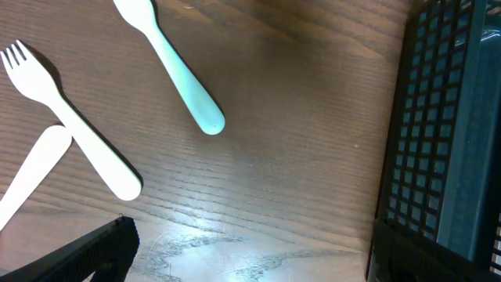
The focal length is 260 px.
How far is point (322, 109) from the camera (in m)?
0.233
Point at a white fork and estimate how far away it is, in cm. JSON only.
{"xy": [32, 79], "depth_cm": 20.3}
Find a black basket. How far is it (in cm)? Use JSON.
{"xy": [441, 196], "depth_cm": 16.0}
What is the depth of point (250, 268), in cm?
23.0
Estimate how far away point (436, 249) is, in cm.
6.6
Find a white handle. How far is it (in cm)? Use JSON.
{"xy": [52, 144], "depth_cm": 21.0}
